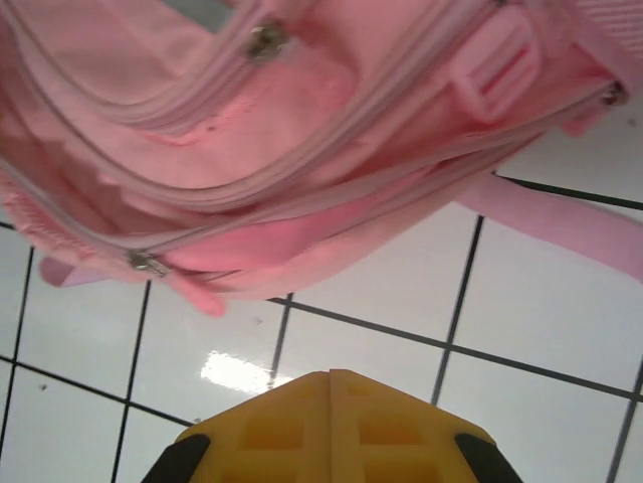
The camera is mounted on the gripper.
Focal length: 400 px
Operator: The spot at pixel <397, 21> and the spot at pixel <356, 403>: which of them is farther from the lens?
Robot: Probably the spot at pixel <397, 21>.
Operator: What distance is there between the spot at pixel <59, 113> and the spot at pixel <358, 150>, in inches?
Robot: It's about 5.9 inches.
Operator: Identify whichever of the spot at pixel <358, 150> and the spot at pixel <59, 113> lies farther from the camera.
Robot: That's the spot at pixel <59, 113>.
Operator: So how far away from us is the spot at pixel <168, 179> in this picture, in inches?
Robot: Its depth is about 6.6 inches.
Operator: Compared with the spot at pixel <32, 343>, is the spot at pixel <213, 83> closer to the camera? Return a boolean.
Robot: true
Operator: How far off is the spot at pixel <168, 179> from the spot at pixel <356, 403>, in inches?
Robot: I get 5.2 inches.
